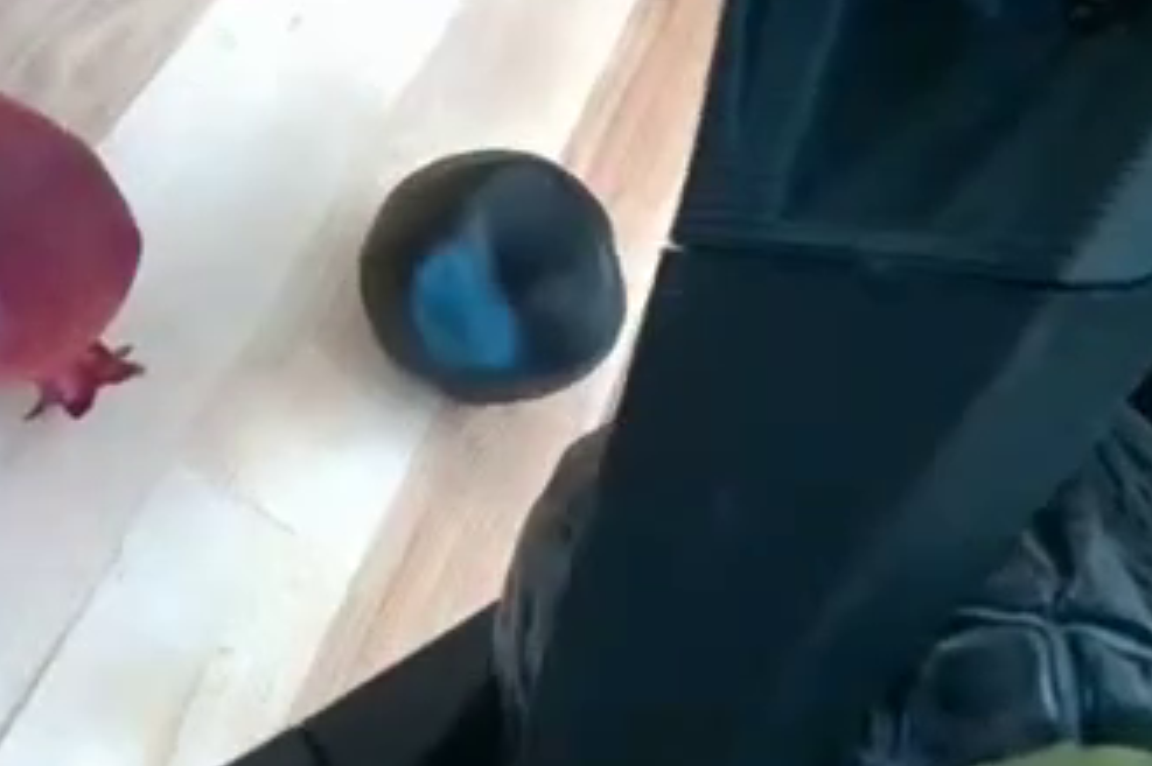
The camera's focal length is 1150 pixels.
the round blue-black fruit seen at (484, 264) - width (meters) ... 0.05
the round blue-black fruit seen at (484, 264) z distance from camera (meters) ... 0.23
